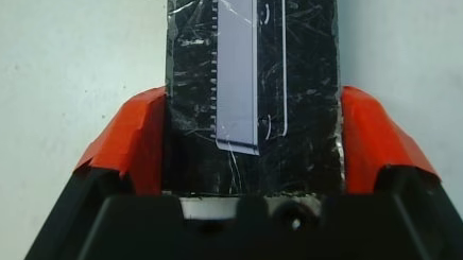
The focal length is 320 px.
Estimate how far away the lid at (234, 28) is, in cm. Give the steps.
Real span ≈ 5.8 cm
Edge pixels: (168, 30), (336, 26)
Span in the image = √((336 − 168)² + (30 − 26)²) = 168 px
Distance = focal length × real span / span in the image = 320 × 5.8 / 168 = 11.0 cm
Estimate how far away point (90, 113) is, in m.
0.13
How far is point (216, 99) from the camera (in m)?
0.11
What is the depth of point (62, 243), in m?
0.06
